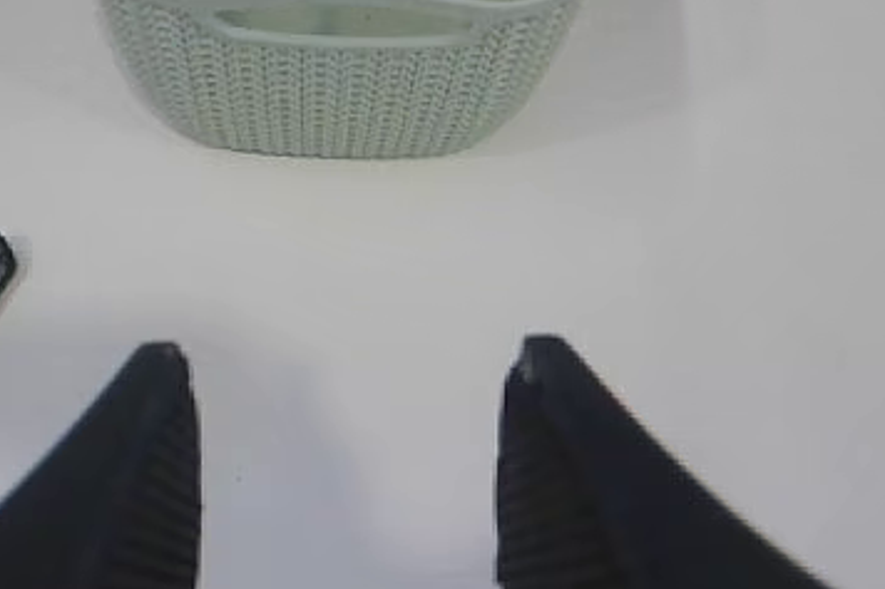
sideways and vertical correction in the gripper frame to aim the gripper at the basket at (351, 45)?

right: 0.6 cm, down: 4.5 cm

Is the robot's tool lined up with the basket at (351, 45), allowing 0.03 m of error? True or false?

false

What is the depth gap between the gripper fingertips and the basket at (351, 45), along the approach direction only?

approximately 20.8 cm

